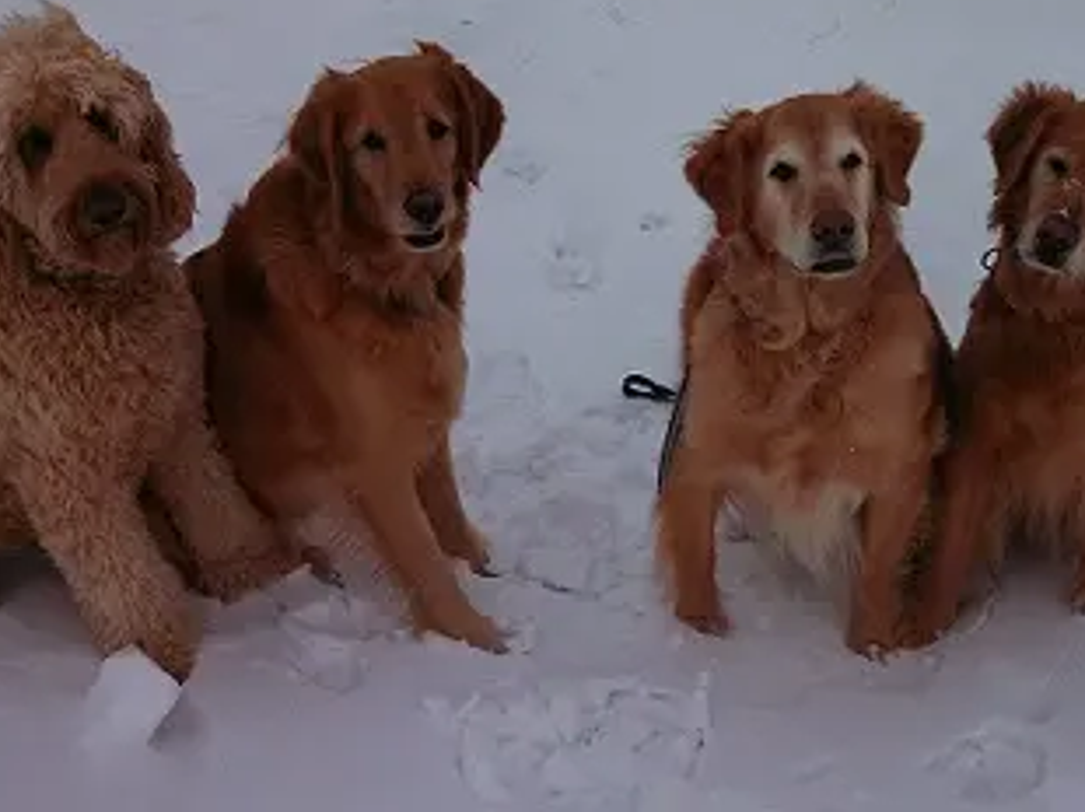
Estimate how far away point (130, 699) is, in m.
3.096
